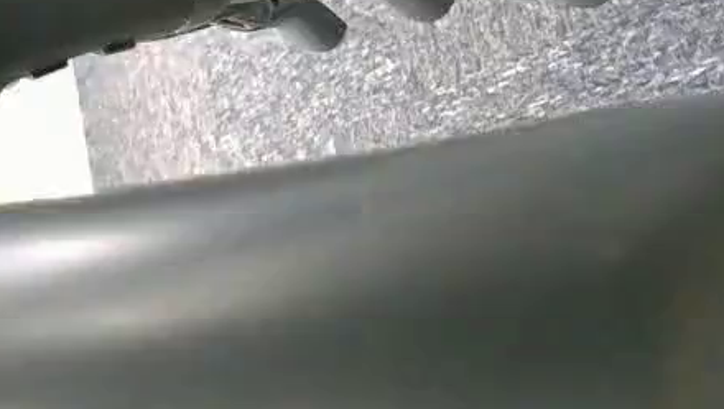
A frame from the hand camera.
[INFO] camera depth of the surface at (481, 115): 81.2 cm
[INFO] dist the surface at (400, 94) to the surface at (111, 179): 95.3 cm
[INFO] the surface at (63, 150) to the surface at (718, 59) depth separation: 108.8 cm
